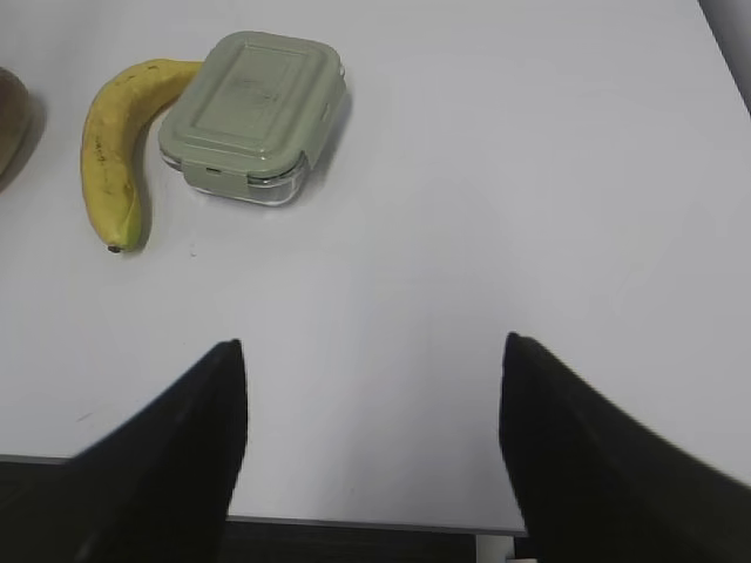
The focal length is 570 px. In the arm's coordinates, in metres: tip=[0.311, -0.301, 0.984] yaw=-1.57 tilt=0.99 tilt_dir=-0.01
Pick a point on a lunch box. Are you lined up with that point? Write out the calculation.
Lunch box: pixel (252, 112)
Going straight down, the gripper lands at: (359, 532)
Offset right in the picture: about -0.076 m
Offset up in the picture: about 0.262 m
Picture right, in the arm's axes = (cos(yaw), sin(yaw)) = (cos(-1.57), sin(-1.57)) = (0.001, -1.000)
Picture up, in the arm's axes = (-sin(yaw), cos(yaw)) = (1.000, 0.001)
Move = offset right * picture right + offset up * picture up = -0.076 * (0.001, -1.000) + 0.262 * (1.000, 0.001) = (0.262, 0.076) m
Goal = tip + move = (0.311, -0.301) + (0.262, 0.076) = (0.573, -0.225) m
Length of the move = sqrt(0.262^2 + 0.076^2) = 0.273 m
Lined up (within 0.02 m)? 0.273 >= 0.02, so no
